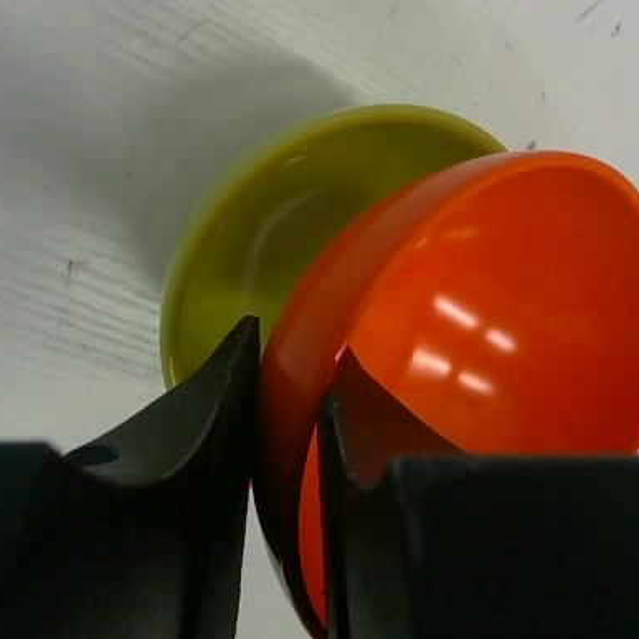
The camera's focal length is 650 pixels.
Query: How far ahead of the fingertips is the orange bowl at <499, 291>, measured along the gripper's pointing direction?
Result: 3.4cm.
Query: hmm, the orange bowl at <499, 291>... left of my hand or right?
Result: I'm going with right.
